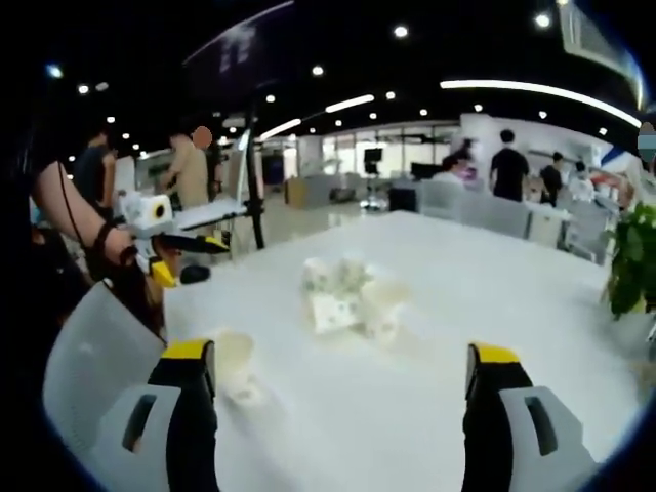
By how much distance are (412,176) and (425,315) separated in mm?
5176

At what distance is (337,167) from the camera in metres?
5.50

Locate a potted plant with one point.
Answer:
[630, 256]

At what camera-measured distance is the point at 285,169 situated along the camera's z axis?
547.8 cm

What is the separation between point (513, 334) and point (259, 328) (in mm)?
474

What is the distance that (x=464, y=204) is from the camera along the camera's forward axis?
1016 mm

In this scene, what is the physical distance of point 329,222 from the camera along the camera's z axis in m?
4.02

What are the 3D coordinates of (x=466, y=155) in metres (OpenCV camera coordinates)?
(1.804, -1.319, 2.465)

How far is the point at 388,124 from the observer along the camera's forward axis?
4978 mm

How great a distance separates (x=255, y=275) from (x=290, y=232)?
3086mm

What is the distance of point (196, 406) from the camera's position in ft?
0.16

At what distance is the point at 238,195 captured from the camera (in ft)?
2.01

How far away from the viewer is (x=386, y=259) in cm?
62.8

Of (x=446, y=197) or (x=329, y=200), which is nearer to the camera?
(x=446, y=197)

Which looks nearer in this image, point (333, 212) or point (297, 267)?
point (297, 267)

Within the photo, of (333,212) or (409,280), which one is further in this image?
(333,212)

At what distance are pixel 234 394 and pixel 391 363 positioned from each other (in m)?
0.22

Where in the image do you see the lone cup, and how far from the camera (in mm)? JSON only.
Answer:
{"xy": [234, 361], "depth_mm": 187}

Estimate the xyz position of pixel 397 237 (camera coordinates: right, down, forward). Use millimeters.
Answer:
(225, -45, 813)
